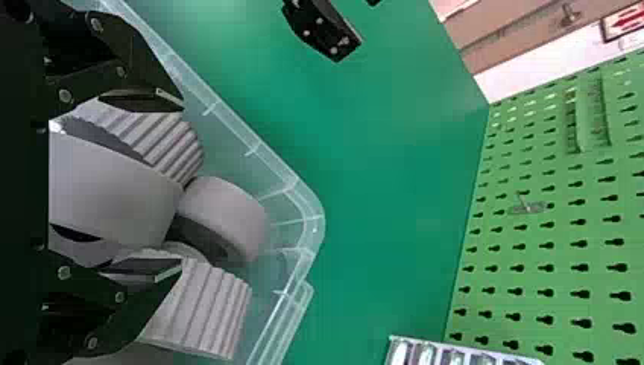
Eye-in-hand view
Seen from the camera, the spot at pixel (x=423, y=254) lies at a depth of 26in.
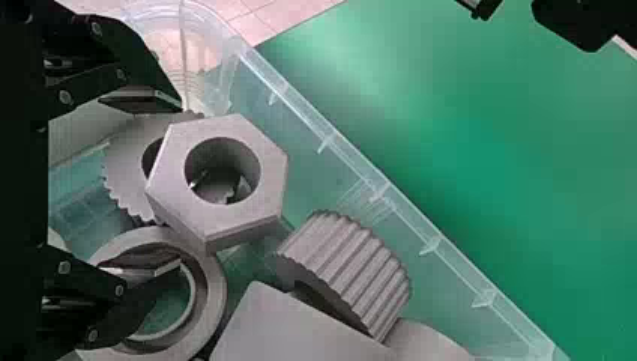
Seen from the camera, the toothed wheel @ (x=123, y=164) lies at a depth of 10in.
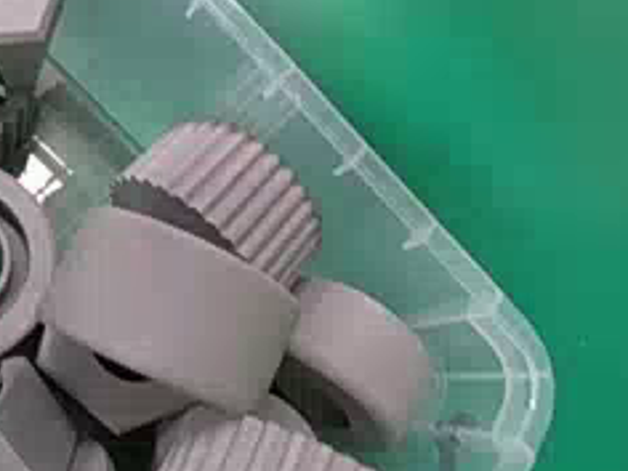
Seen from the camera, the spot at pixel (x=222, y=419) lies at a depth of 9in.
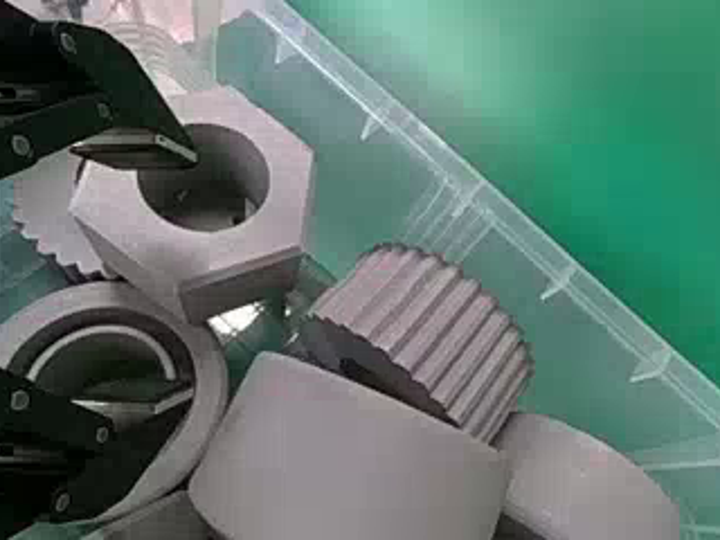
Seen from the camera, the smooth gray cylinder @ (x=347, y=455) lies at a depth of 5in.
